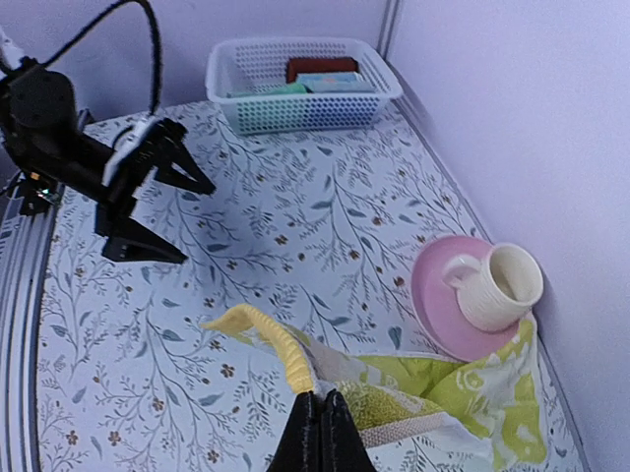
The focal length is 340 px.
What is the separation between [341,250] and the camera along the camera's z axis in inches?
18.75

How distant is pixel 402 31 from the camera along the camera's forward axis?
646 mm

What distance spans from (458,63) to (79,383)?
30.17 inches

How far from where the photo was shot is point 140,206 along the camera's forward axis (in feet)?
1.605

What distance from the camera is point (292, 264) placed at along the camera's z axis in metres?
0.456

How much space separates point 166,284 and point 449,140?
0.547 metres

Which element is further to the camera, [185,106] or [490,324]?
[185,106]

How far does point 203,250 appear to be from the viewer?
1.491ft

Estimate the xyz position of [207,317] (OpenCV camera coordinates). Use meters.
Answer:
(-0.138, 0.105, 0.399)

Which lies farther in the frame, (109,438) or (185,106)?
(185,106)

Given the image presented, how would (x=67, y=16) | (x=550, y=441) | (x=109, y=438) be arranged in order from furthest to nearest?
(x=67, y=16), (x=550, y=441), (x=109, y=438)

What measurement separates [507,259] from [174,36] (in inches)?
29.30

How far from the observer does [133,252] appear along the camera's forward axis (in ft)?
0.994

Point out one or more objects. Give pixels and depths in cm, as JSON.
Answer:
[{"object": "towel", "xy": [463, 393], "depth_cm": 32.3}]

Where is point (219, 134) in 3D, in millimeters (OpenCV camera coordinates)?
(-186, -189, 602)

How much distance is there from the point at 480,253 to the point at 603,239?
0.635ft

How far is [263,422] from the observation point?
333 mm

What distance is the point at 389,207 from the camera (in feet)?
1.742
